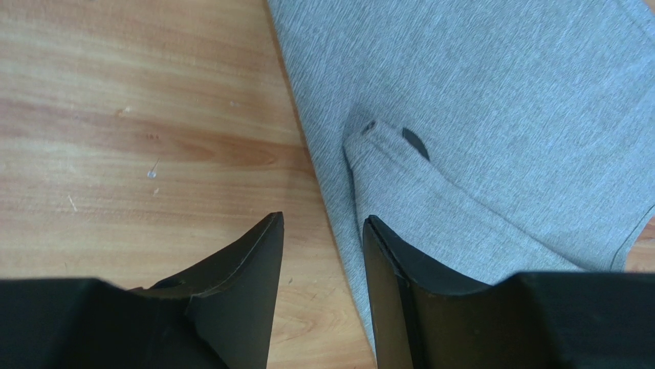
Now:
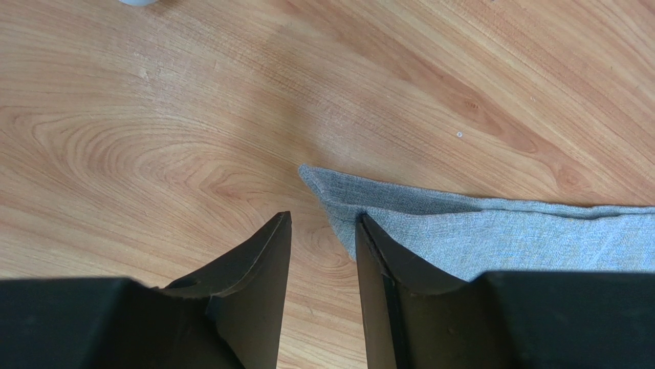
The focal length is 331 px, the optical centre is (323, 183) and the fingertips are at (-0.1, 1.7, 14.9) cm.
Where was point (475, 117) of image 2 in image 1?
[162, 149]
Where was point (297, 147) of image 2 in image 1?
out of view
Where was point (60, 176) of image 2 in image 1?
out of view
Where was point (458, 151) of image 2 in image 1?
[163, 193]
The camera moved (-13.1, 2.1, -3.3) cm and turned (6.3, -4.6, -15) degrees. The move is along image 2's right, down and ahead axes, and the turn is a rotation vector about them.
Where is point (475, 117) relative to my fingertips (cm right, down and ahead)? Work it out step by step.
Same point in image 1: (162, 149)
Lens distortion: small
With the camera's turn undone = (162, 149) rotated by (-6.3, 4.6, 15) degrees = (204, 150)
Shift in x = 204 - 475 = -271 px
Pixels from centre = 204 - 323 = -119 px
Depth = (focal length · move right - pixels from centre · move ahead) / shift = (331 · (-13.1) - (-119) · (-3.3)) / (-271) = (-4336.1 - 392.7) / (-271) = -4728.8 / (-271) = 17.4 cm
Right of the camera = (x - centre x) · depth / focal length = (475 - 323) · 17.4 / 331 = 8.0 cm
Down from the camera = (y - centre y) · depth / focal length = (117 - 183) · 17.4 / 331 = -3.5 cm
From the fingertips = (right, down, depth) - fingertips = (8.0, -3.5, 17.4) - (-0.1, 1.7, 14.9) = (8.1, -5.2, 2.5) cm
Between the fingers? no
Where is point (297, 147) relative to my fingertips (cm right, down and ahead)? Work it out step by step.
Same point in image 1: out of view, so can't triangulate
Depth ≈ 15.9 cm
Right of the camera = (x - centre x) · depth / focal length = (297 - 323) · 15.9 / 331 = -1.2 cm
Down from the camera = (y - centre y) · depth / focal length = (147 - 183) · 15.9 / 331 = -1.7 cm
From the fingertips = (right, down, depth) - fingertips = (-1.2, -1.7, 15.9) - (-0.1, 1.7, 14.9) = (-1.1, -3.4, 1.0) cm
Between the fingers? no
